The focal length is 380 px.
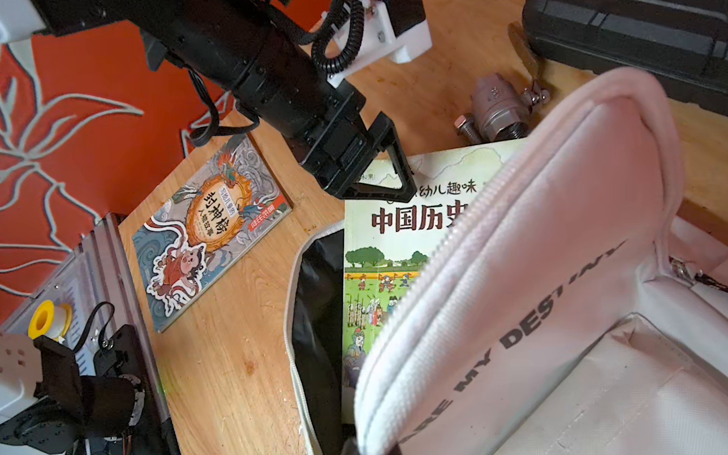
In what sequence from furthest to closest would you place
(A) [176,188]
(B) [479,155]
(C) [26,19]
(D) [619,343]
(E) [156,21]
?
1. (A) [176,188]
2. (B) [479,155]
3. (D) [619,343]
4. (E) [156,21]
5. (C) [26,19]

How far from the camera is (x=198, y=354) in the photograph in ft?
1.52

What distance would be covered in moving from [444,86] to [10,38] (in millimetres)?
376

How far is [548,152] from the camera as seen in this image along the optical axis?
100mm

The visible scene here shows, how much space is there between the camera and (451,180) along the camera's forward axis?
0.34 metres

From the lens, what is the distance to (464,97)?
1.412ft

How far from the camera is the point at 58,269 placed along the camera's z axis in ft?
2.14

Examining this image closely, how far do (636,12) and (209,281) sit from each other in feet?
1.67

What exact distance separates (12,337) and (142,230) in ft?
0.85

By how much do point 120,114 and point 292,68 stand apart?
0.44m

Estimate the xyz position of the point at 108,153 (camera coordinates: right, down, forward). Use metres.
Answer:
(-0.390, -0.106, 0.594)

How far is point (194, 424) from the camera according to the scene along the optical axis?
1.407 ft

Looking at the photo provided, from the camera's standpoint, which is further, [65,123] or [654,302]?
[65,123]

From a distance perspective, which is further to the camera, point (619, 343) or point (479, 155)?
point (479, 155)

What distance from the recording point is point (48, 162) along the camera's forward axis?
558 millimetres

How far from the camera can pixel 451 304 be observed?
0.09 m

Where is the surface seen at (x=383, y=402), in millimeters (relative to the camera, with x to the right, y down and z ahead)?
(4, 36, 82)

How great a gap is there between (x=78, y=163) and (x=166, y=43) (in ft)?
1.54

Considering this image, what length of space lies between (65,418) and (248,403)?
170mm

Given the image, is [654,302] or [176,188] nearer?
[654,302]

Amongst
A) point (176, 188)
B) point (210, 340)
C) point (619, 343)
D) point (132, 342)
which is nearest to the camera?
point (619, 343)

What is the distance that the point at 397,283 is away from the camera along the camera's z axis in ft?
1.12

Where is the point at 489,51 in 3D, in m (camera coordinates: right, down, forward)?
(0.144, -0.188, 0.437)
